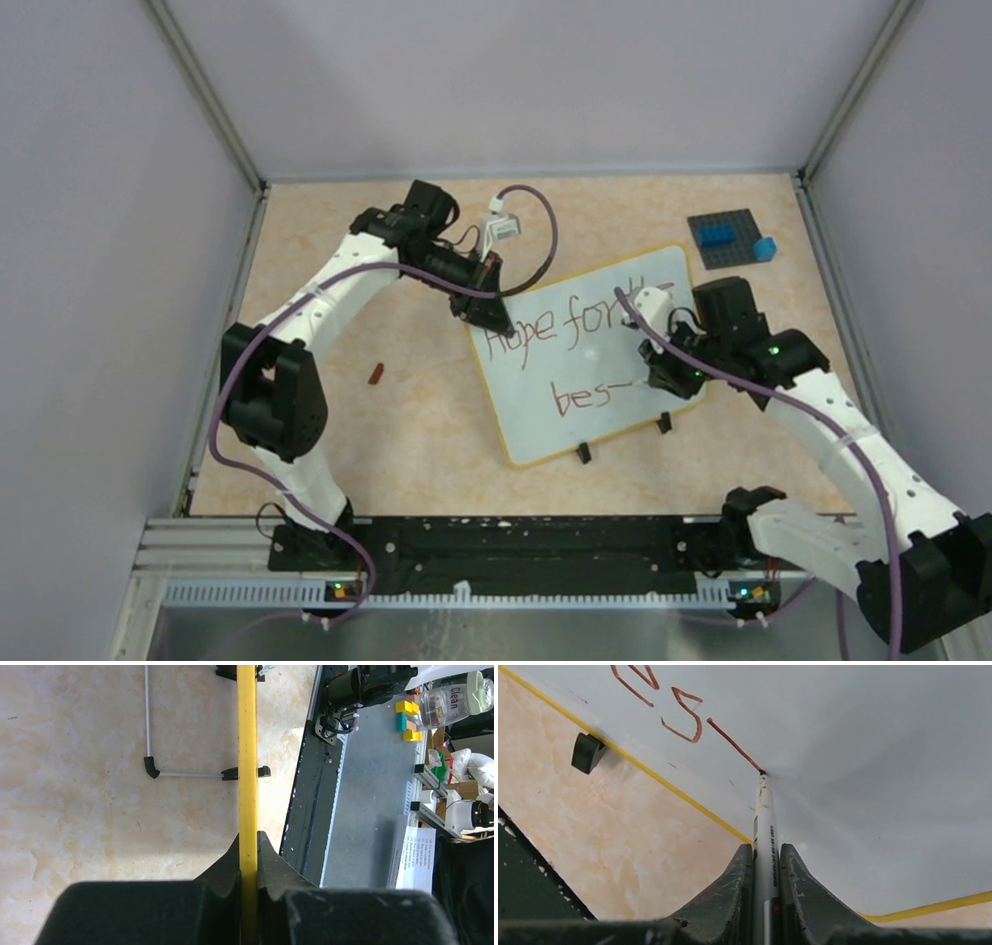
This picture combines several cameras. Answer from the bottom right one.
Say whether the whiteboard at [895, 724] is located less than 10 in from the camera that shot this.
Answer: Yes.
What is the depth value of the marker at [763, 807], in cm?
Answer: Somewhere near 16.0 cm.
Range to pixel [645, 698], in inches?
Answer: Somewhere near 7.6 in.
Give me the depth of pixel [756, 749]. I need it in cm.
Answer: It's about 18.0 cm away.
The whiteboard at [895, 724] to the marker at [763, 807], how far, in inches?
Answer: Straight line: 2.5 in.
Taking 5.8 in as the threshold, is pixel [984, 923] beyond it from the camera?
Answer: Yes.
